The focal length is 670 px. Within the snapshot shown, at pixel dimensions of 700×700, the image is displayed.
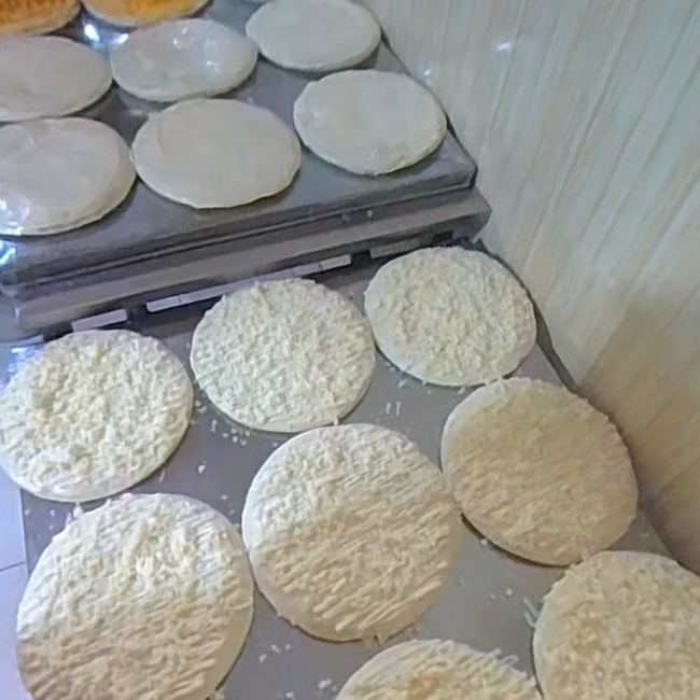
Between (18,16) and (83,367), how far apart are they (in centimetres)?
73.5

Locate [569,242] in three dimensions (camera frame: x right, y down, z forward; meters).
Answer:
(0.251, -0.123, 0.762)

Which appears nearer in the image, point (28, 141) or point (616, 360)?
point (616, 360)

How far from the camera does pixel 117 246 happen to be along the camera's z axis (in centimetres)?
78.1

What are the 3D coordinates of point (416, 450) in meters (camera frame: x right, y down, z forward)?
(0.070, 0.107, 0.705)

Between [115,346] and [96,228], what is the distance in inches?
5.62

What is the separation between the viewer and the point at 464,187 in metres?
0.911

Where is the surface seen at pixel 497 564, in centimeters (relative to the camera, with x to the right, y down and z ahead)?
(14.7, 21.5, 66.6)

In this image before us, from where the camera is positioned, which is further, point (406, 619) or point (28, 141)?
point (28, 141)

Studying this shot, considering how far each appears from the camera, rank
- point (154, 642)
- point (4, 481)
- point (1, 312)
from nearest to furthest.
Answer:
1. point (154, 642)
2. point (4, 481)
3. point (1, 312)

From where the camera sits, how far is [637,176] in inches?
24.68

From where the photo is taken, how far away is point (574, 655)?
59.1 centimetres

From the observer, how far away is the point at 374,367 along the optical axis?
76.8cm

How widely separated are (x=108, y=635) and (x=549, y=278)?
61.8 centimetres

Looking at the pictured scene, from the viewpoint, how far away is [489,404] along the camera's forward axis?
0.739 metres

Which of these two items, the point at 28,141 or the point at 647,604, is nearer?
the point at 647,604

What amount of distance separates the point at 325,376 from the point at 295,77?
548mm

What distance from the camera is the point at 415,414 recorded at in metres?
0.750

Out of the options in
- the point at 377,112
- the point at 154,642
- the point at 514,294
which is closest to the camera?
the point at 154,642

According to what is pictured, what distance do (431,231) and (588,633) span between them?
53.2 centimetres

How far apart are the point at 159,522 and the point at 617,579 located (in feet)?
1.432

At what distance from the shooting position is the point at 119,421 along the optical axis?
699 mm

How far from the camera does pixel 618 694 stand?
57.4 centimetres
